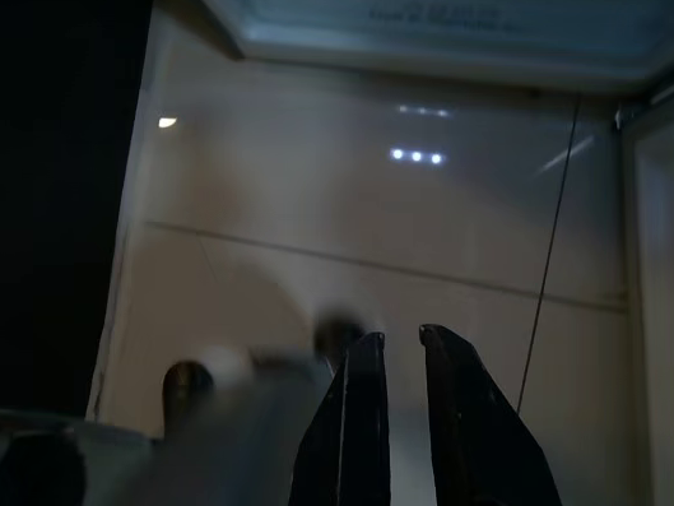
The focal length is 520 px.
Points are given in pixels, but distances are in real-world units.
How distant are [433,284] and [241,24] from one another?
0.373 m

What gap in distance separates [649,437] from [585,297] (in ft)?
0.555

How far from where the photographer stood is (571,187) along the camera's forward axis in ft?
2.007

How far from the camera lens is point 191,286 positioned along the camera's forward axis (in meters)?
0.677

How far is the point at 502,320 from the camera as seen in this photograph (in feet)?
2.045

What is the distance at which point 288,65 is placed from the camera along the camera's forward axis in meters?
0.660

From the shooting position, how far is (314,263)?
0.657 meters

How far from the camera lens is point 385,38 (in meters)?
0.563

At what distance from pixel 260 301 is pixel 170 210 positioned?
6.59 inches

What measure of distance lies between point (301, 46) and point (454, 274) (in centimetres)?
32.5

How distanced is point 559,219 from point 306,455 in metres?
0.601

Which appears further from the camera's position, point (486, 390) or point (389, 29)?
point (389, 29)

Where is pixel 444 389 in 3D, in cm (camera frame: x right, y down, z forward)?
(1.7, 2.2, 8.1)

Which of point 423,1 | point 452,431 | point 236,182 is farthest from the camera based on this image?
point 236,182

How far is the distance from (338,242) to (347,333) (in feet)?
0.375

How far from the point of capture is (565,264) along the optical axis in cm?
61.2

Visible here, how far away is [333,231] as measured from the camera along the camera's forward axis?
2.151 ft

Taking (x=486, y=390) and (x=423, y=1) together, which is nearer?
(x=486, y=390)

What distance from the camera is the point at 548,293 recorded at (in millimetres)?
615

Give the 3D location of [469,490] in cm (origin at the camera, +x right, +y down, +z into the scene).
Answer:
(1.7, 3.1, 6.6)

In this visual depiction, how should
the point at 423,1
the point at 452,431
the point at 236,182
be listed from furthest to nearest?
the point at 236,182
the point at 423,1
the point at 452,431

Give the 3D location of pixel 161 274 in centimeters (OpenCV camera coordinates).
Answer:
(-22.8, 2.8, 68.2)
